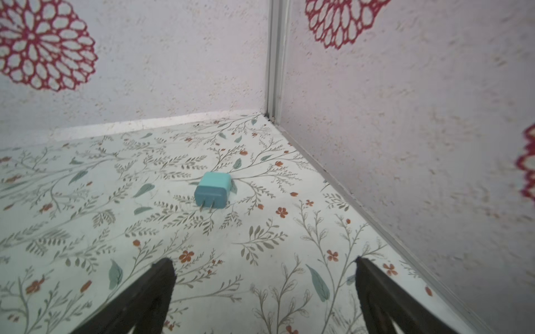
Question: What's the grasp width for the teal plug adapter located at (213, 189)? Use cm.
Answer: About 4.5cm

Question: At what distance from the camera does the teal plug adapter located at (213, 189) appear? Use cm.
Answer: About 25.4cm

